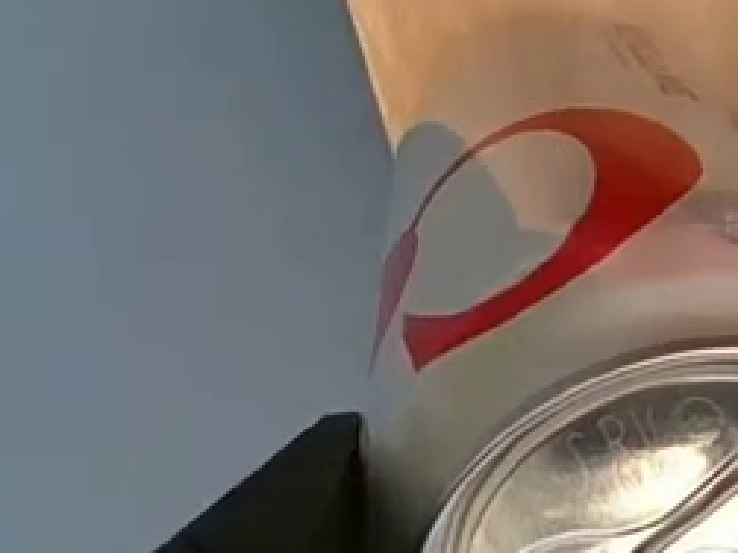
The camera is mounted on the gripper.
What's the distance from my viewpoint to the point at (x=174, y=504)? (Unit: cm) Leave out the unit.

28

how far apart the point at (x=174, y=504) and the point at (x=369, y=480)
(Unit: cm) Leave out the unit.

19

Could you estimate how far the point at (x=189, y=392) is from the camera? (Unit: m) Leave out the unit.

0.27

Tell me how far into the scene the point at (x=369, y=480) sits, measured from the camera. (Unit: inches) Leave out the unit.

4

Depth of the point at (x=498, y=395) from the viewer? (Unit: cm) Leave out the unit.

8

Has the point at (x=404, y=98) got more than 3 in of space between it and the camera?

Yes.

